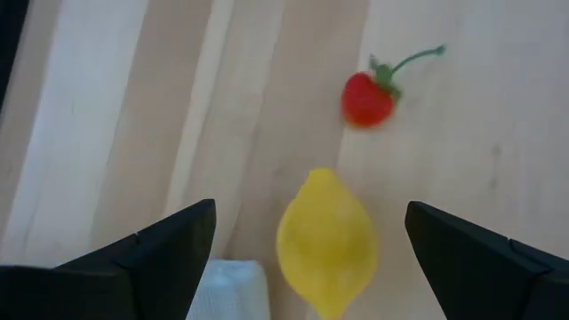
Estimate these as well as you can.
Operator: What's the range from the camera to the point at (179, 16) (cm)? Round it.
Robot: 20 cm
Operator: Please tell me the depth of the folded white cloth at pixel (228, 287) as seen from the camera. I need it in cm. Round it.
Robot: 14 cm
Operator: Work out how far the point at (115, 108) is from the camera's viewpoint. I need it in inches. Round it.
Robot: 8 in
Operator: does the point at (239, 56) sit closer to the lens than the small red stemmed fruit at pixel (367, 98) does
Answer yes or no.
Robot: No
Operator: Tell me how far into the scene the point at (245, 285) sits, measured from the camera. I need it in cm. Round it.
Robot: 14 cm
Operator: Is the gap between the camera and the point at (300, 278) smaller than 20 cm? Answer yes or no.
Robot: Yes
